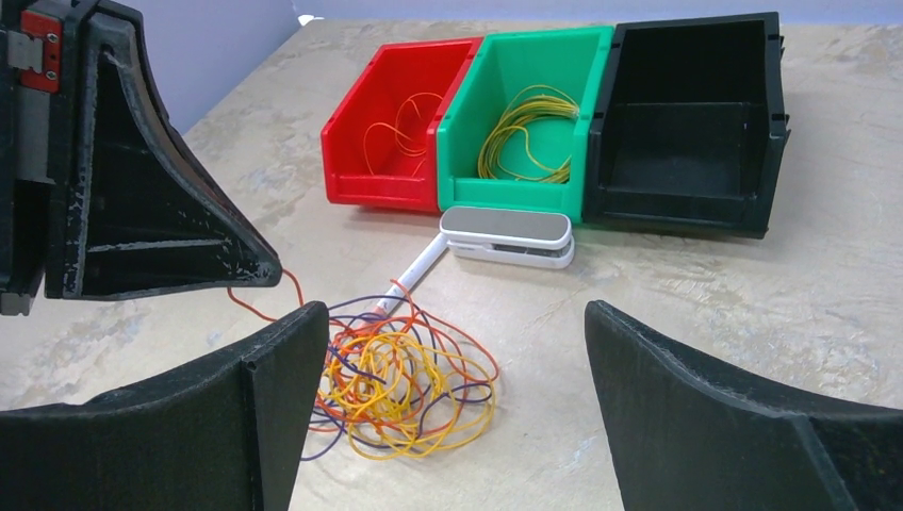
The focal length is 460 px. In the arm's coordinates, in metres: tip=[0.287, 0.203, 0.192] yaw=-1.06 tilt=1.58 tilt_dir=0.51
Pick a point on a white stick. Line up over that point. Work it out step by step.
White stick: pixel (433, 250)
Going straight down, the gripper lands at: (541, 466)
Error right in the image ~ -0.070 m
Error up in the image ~ 0.176 m
Image right, in the arm's axes = (cos(yaw), sin(yaw)) = (cos(-1.06), sin(-1.06)) = (0.489, -0.872)
Image up, in the arm's axes = (-sin(yaw), cos(yaw)) = (0.872, 0.489)
Move = error right * image right + error up * image up = -0.070 * (0.489, -0.872) + 0.176 * (0.872, 0.489) = (0.119, 0.147) m
Goal = tip + move = (0.287, 0.203) + (0.119, 0.147) = (0.406, 0.350) m
Distance to move = sqrt(0.119**2 + 0.147**2) = 0.189 m
Lined up to begin with (within 0.02 m)? 0.189 >= 0.02, so no
